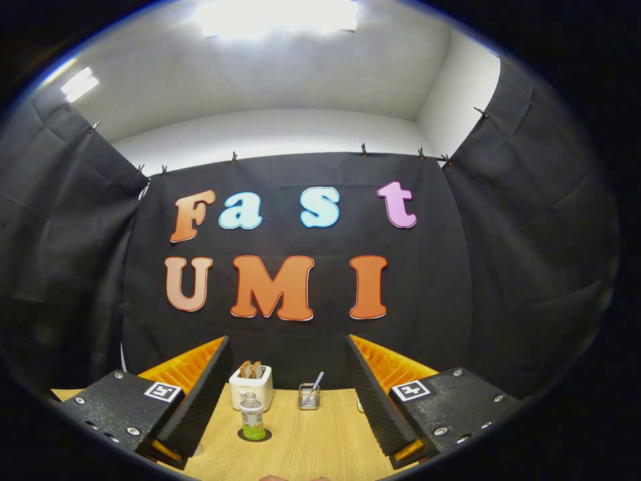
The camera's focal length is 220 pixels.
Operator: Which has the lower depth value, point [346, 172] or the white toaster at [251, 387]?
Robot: white toaster at [251, 387]
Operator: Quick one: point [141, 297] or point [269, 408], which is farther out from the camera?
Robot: point [141, 297]
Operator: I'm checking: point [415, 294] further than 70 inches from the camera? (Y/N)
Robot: N.
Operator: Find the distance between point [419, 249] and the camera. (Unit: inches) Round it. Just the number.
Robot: 35
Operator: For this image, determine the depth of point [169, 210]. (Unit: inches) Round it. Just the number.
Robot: 41
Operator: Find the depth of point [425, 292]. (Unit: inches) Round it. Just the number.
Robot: 32
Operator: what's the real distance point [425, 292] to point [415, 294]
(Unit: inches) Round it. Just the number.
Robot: 2
